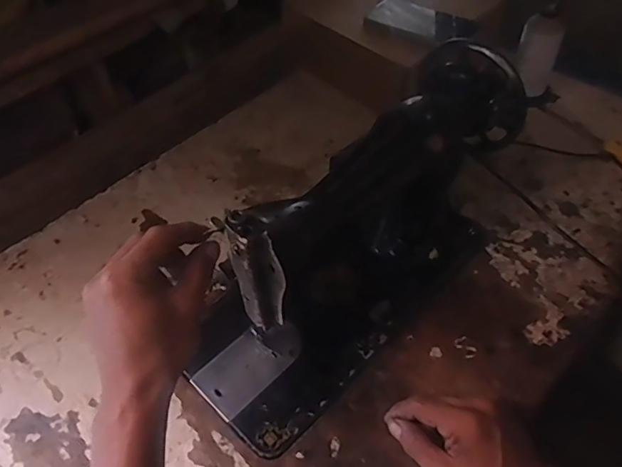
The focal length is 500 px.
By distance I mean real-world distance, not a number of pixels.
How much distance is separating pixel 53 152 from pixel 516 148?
66.0 centimetres

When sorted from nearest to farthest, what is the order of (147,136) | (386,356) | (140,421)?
(140,421)
(386,356)
(147,136)

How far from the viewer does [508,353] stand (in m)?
0.524

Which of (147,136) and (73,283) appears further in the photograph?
(147,136)

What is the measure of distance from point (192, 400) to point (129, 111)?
490 mm

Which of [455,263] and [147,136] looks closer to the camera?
[455,263]

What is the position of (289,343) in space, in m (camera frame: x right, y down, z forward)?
(-0.022, 0.117, 0.535)

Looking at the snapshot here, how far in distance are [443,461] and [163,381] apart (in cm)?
24.1

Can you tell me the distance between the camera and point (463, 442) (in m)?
0.411

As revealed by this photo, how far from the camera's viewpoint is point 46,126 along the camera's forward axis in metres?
0.724

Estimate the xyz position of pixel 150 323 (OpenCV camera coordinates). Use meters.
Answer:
(-0.107, 0.060, 0.338)

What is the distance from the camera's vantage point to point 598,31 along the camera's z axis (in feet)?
2.944

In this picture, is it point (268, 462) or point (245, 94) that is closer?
point (268, 462)

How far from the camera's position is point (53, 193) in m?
0.744

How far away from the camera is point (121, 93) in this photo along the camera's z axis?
0.780m

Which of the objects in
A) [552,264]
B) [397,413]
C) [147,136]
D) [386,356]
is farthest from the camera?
[147,136]

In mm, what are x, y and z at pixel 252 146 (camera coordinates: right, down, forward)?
(-85, -128, 736)

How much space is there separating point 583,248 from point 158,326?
50.6cm

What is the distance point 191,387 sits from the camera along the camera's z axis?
51.1 centimetres

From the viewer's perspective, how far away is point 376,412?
487 millimetres

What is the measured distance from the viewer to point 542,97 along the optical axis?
2.589ft

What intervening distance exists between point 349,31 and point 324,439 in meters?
0.566

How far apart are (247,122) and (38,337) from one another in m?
0.407
